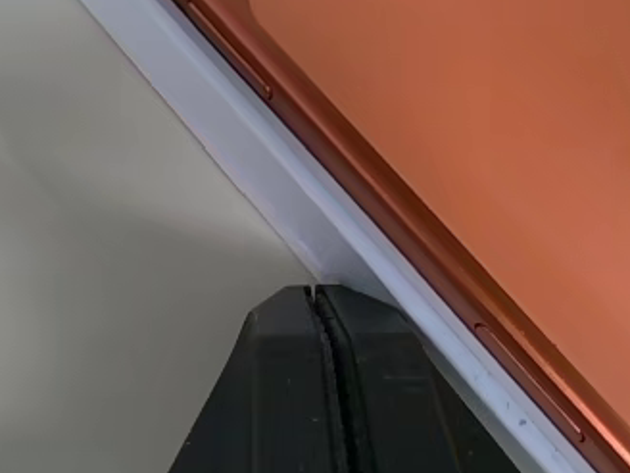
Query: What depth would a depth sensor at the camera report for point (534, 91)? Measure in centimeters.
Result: 9.7 centimeters
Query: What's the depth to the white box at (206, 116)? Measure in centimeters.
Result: 10.1 centimeters
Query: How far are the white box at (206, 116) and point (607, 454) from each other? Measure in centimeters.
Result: 6.3 centimeters
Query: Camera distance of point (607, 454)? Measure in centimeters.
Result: 8.3 centimeters
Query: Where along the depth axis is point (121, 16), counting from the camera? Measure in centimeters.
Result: 10.4 centimeters
